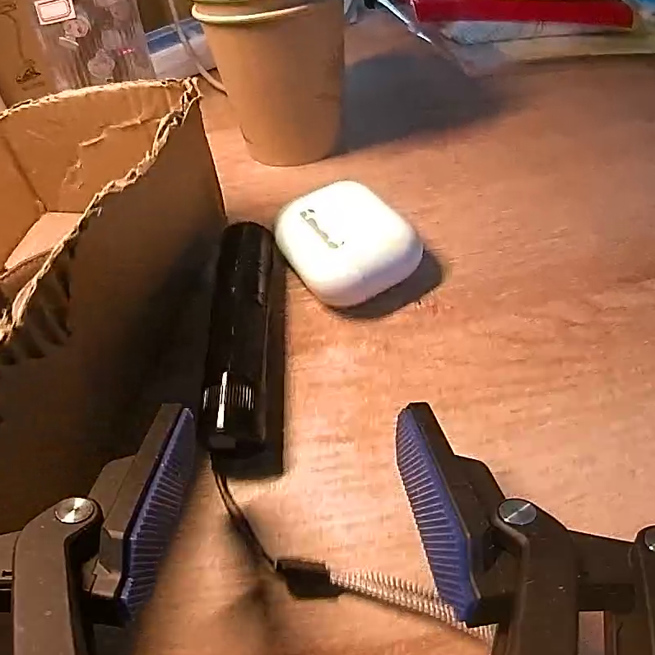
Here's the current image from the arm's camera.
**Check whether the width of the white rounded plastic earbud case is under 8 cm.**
yes

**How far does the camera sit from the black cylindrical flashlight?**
about 15.7 cm

